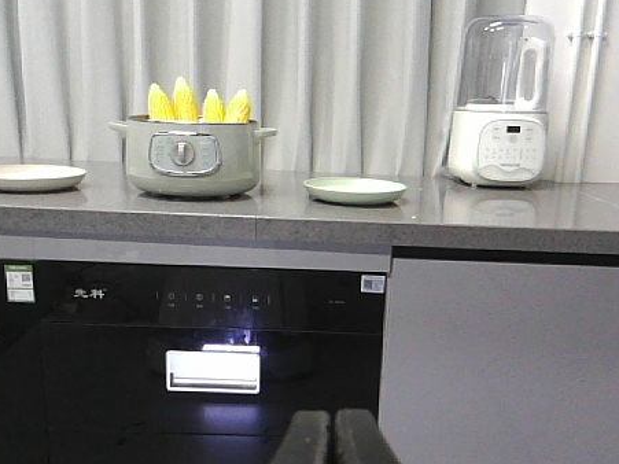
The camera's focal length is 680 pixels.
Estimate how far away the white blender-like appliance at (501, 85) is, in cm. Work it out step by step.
Physical span ≈ 36.8 cm
Edges: (494, 186), (507, 16)
Span in the image = sqrt((507 - 494)^2 + (186 - 16)^2) = 170 px
Distance from the camera = focal length * physical span / span in the image = 680 * 36.8 / 170 = 147.2 cm
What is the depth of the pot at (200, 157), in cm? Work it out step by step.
Physical span ≈ 25.7 cm
Edges: (125, 154), (259, 161)
Span in the image = sqrt((259 - 125)^2 + (161 - 154)^2) = 134 px
Distance from the camera = focal length * physical span / span in the image = 680 * 25.7 / 134 = 130.4 cm
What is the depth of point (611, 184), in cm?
168.4
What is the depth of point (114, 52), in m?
1.649
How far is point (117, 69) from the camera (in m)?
1.664
